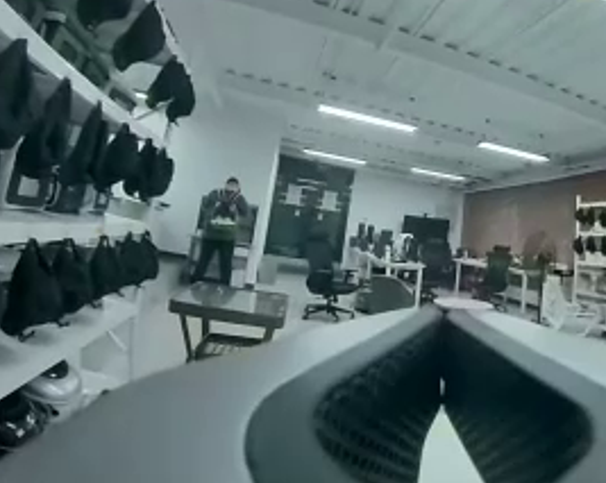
- Measure the spot at x=187, y=246 to the spot at x=300, y=304, straight line. Give it in m. Number only.
= 1.79
- Of the spot at x=196, y=307 and the spot at x=187, y=246, is the latter farther from the camera? True or false?
= true
- Taking 8 m as the threshold, is the spot at x=421, y=139 beyond it from the camera? True or false?
= false
- The spot at x=409, y=146 is it farther from camera than the spot at x=371, y=64? True or false?
= true
